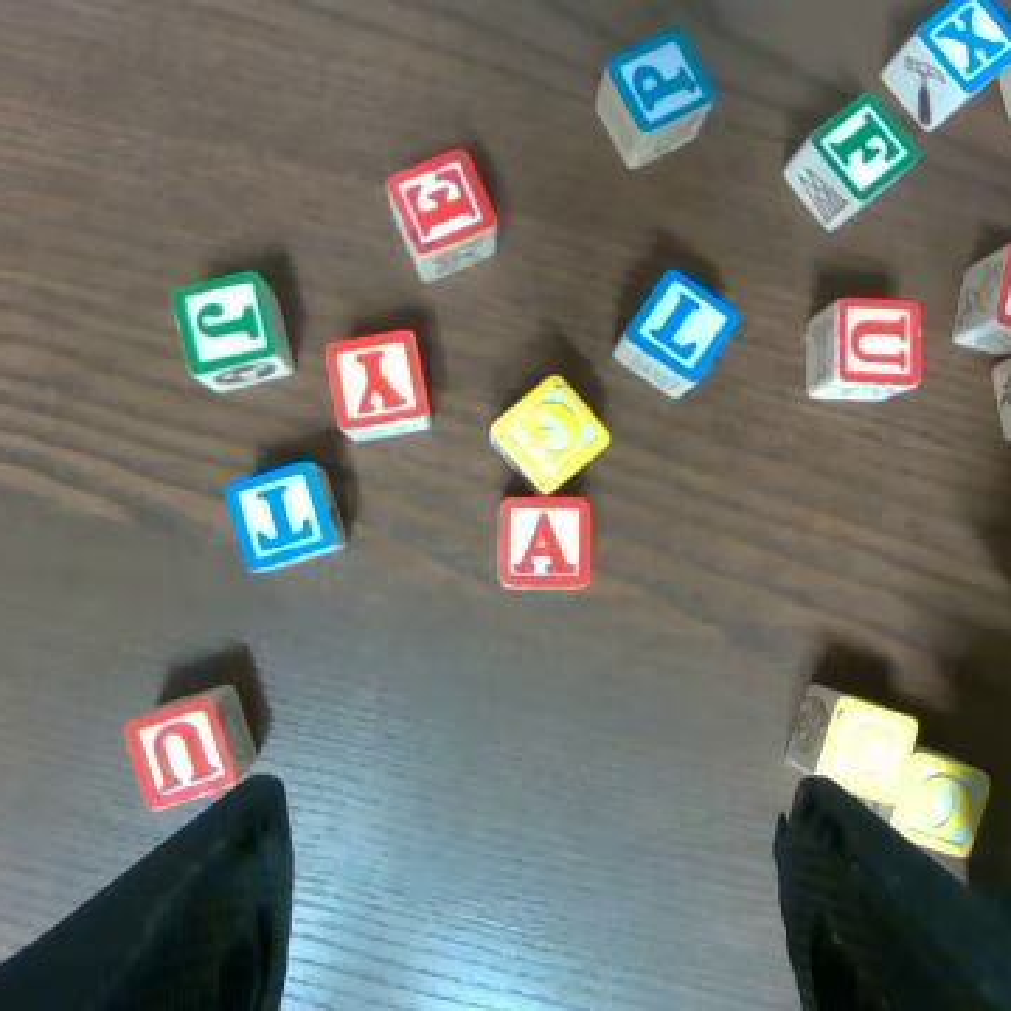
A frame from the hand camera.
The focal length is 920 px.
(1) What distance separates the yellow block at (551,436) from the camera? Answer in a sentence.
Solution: It's about 30.7 centimetres away.
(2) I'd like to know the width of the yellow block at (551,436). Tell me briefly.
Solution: Somewhere near 3.1 centimetres.
